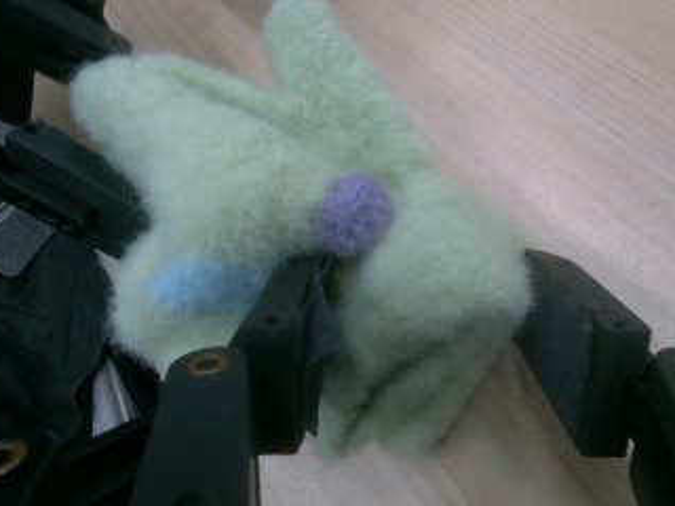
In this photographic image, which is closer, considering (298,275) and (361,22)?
(298,275)

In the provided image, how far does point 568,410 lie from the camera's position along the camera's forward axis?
2.73 inches

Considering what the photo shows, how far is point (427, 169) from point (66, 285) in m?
0.283

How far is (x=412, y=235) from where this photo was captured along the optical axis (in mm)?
88

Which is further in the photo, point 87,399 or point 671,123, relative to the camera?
point 87,399

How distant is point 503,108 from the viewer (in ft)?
0.421

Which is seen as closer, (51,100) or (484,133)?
(484,133)

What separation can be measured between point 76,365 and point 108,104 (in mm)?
220

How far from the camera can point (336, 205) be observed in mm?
91

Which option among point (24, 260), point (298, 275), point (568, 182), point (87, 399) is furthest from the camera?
point (24, 260)

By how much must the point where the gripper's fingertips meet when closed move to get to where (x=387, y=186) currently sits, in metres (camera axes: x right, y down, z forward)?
(-0.009, -0.021, -0.014)

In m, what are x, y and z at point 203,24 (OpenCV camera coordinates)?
(-0.054, -0.094, 0.193)

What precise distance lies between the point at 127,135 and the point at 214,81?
0.080 feet

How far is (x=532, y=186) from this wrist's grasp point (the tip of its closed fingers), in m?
0.041

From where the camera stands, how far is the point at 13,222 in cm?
120.2

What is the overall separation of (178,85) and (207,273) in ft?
0.147

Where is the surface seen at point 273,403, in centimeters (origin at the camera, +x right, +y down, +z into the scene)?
(-1.0, 2.3, 7.1)

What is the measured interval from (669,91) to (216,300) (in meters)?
0.123

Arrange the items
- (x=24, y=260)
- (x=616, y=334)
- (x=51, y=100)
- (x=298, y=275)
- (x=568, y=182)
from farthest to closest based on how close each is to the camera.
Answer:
(x=24, y=260) > (x=51, y=100) > (x=568, y=182) > (x=298, y=275) > (x=616, y=334)

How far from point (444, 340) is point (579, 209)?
56 mm

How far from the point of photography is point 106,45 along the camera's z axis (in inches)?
5.18

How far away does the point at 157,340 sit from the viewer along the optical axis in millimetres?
103

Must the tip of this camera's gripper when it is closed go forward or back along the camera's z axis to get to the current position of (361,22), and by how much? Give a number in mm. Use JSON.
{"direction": "forward", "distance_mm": 48}

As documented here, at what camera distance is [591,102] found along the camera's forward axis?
0.388 ft

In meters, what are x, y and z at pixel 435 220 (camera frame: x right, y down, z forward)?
(0.019, -0.006, 0.088)

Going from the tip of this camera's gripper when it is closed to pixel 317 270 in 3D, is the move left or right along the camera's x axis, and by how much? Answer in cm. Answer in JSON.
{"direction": "left", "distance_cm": 2.3}

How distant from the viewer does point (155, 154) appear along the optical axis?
0.323 ft
